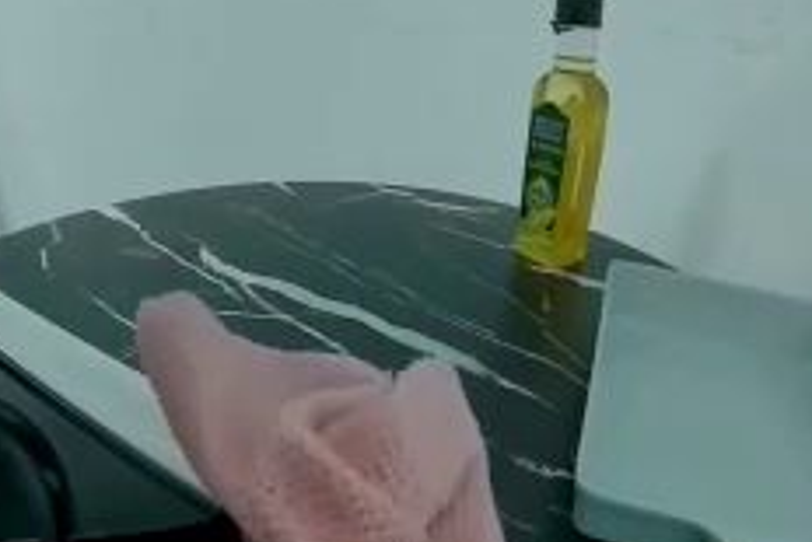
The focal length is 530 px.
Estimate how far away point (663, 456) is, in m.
0.24
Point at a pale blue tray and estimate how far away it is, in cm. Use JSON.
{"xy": [747, 400], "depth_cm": 26.3}
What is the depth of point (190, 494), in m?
0.13
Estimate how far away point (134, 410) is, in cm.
16.2
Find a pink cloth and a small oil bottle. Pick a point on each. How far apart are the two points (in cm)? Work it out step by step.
Pink cloth: pixel (316, 452), depth ≈ 9.6 cm
Small oil bottle: pixel (561, 138), depth ≈ 35.8 cm
Difference in the image plane ≈ 21.3 cm
Depth difference = 35.8 - 9.6 = 26.2 cm
Total distance = √(difference in the image plane² + depth difference²) = √(21.3² + 26.2²) = 33.8 cm
